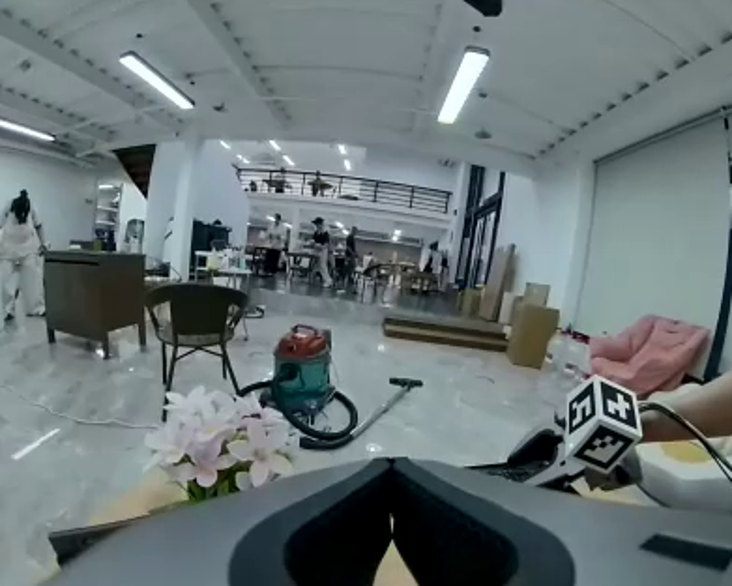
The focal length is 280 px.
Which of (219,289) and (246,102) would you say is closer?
(219,289)

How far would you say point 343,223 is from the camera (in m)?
5.387

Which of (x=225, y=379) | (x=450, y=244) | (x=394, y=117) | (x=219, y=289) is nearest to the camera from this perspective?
(x=219, y=289)

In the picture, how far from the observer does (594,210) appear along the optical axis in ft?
8.858

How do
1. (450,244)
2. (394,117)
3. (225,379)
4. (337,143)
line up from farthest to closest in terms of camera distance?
(450,244) > (337,143) > (394,117) > (225,379)

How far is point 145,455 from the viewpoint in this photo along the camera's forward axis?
35.21 inches

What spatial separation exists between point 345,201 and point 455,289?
2.703 m

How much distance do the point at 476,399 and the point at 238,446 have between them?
1.990 meters

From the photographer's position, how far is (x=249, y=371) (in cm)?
193.4

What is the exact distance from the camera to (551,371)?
8.435 feet

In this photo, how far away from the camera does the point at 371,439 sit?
51.36 inches

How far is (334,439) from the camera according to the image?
1.218 meters

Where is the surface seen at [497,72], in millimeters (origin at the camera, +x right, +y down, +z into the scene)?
(1203, -2158, 2215)

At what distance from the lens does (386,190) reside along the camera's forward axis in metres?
5.239

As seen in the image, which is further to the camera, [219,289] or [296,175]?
[296,175]

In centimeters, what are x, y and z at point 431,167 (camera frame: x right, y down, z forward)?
(121.4, -241.2, 512.6)

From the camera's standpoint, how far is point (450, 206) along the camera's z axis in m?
5.196

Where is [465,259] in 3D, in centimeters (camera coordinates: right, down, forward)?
(188.9, -66.9, 522.3)

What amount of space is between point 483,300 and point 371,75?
12.275ft

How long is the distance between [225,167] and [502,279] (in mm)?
5290

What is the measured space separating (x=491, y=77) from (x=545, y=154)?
1675mm

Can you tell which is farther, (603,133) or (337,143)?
(337,143)

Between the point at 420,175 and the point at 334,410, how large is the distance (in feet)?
15.878
